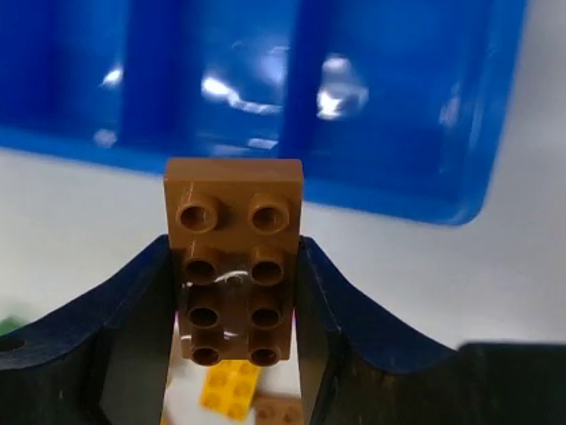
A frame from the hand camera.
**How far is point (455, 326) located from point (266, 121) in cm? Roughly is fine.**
16 centimeters

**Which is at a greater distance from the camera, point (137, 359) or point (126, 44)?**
point (126, 44)

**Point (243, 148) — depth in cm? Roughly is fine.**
31 centimeters

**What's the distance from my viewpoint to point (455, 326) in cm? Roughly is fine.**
31 centimeters

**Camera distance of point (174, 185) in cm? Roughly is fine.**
12 centimeters

